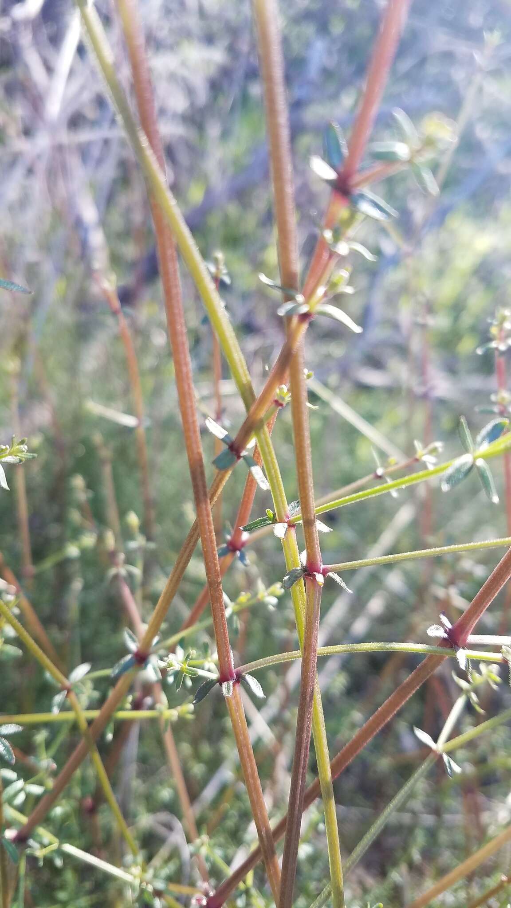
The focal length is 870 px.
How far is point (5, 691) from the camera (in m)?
0.235
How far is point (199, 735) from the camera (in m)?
0.231
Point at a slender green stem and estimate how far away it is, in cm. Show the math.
Location: (369, 648)
Edges: (238, 668), (500, 654)
Apparent size = sqrt((500 - 238)**2 + (668 - 654)**2) = 262 px
Actual size ~ 2.9 cm
Depth = focal length * actual size / apparent size = 870 * 2.9 / 262 = 9.6 cm
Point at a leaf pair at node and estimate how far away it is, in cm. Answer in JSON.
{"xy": [473, 458], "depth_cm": 8.9}
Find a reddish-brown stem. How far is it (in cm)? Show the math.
Location: (136, 404)
Edges: (105, 279), (153, 537)
Apparent size = sqrt((153 - 105)**2 + (537 - 279)**2) = 262 px
Actual size ~ 5.2 cm
Depth = focal length * actual size / apparent size = 870 * 5.2 / 262 = 17.3 cm
